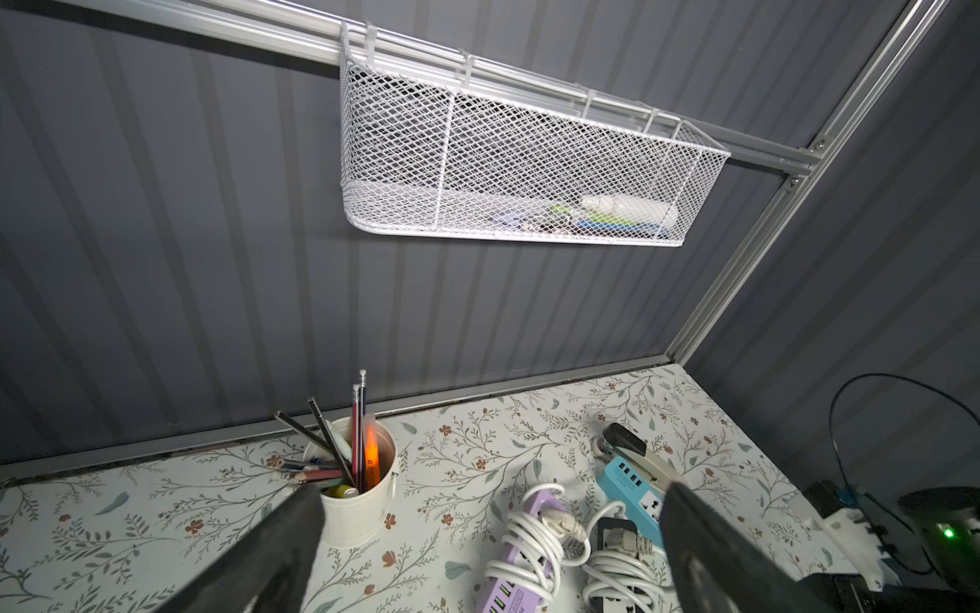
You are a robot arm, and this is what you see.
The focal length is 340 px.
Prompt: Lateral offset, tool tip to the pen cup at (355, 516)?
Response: Left by 14.2 cm

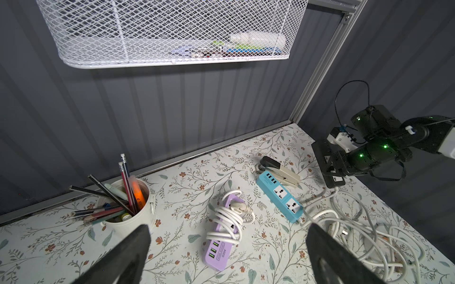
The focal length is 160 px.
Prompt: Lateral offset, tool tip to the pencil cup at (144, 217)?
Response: Left by 17.5 cm

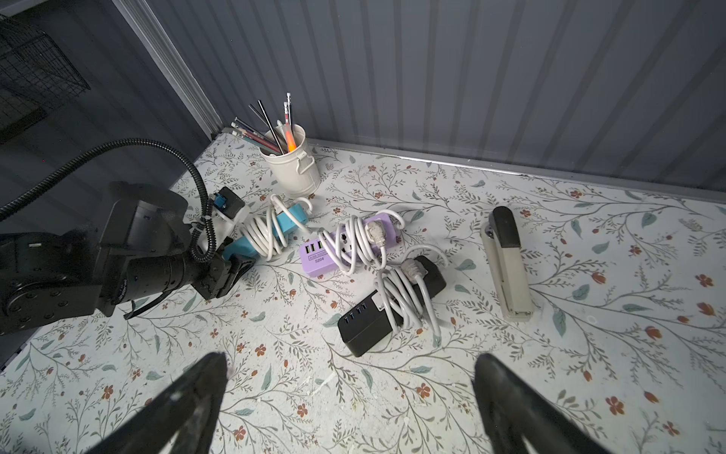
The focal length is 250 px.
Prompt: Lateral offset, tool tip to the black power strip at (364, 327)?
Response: Right by 1.4 cm

